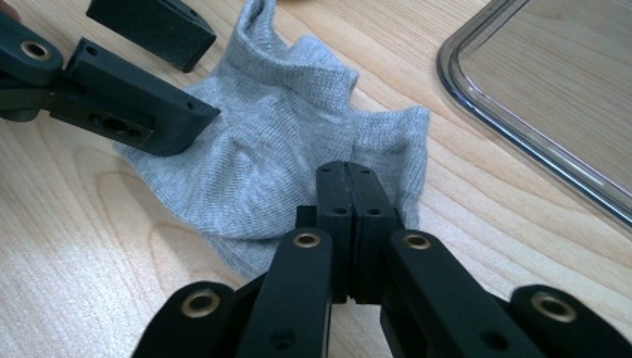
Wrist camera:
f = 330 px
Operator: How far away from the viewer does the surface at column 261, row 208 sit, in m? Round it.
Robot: 0.09 meters
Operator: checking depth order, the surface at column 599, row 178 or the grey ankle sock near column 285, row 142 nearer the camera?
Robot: the grey ankle sock near column 285, row 142
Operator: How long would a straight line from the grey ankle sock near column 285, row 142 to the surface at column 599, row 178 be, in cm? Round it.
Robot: 13 centimeters
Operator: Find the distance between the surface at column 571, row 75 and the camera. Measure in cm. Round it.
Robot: 16 centimeters
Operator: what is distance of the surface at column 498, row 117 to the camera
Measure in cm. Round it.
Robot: 14 centimeters
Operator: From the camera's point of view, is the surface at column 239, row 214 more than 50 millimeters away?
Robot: yes
